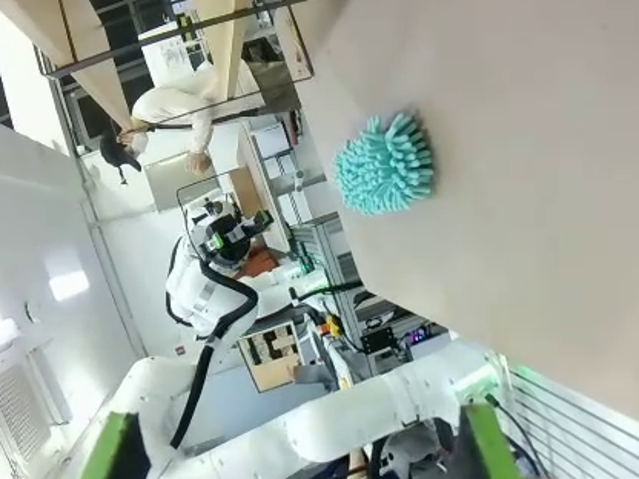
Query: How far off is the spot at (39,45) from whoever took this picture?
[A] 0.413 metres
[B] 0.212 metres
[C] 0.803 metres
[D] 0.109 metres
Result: A
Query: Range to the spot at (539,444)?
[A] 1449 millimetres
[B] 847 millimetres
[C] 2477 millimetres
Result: B
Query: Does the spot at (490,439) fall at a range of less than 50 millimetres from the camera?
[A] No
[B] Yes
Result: A
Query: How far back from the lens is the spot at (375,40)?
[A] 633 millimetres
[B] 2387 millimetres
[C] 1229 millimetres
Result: A
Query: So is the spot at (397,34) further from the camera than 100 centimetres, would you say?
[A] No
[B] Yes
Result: A
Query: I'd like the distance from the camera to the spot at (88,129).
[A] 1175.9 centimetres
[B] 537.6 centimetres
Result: B
